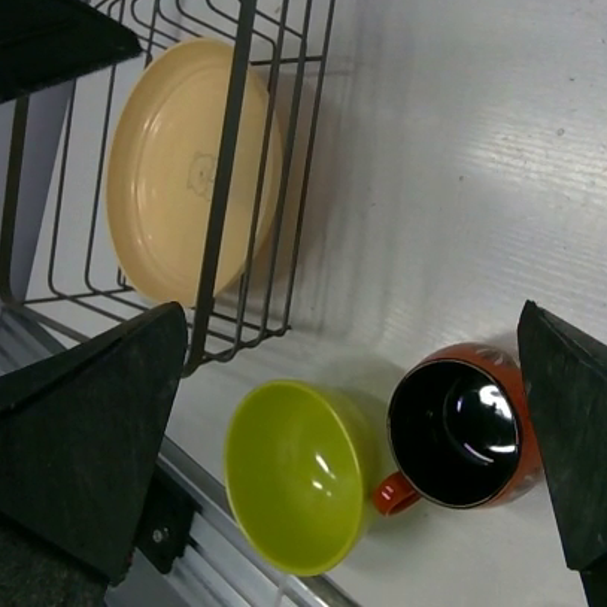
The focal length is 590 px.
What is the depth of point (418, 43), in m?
0.381
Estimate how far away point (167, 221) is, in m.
0.469
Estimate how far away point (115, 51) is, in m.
0.307
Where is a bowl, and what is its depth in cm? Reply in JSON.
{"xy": [300, 472], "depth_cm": 38.4}
